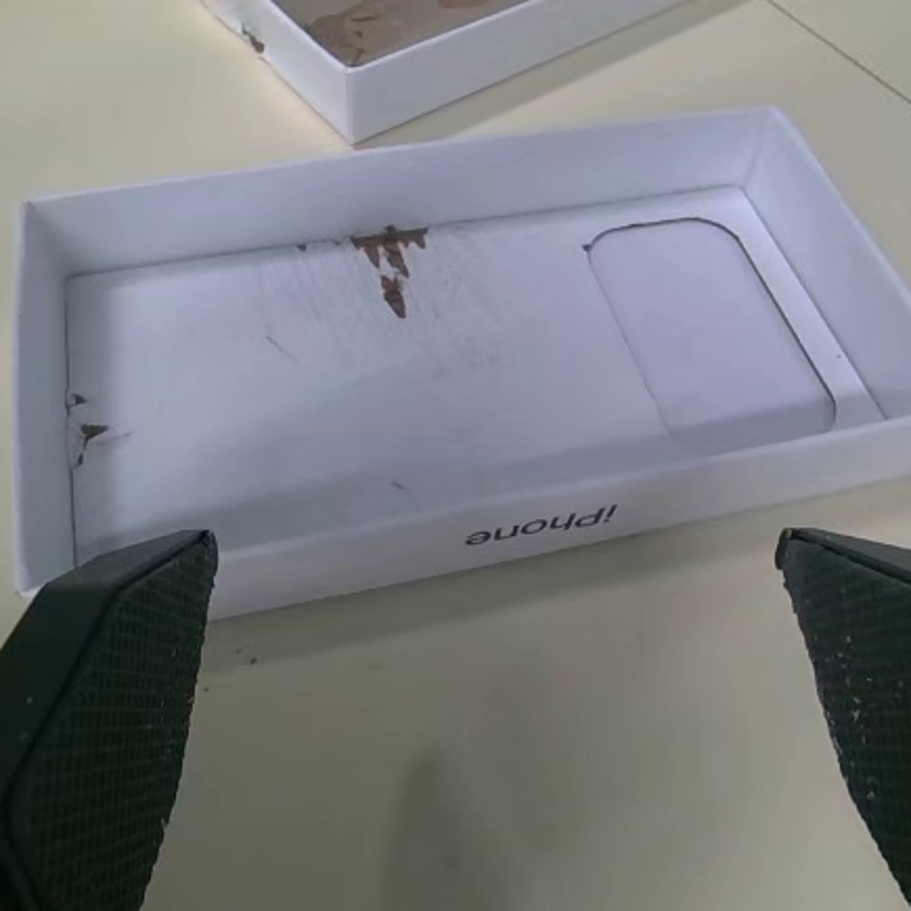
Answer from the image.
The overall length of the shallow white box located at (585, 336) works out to 21.9 centimetres.
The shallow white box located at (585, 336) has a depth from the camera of 22.7 centimetres.
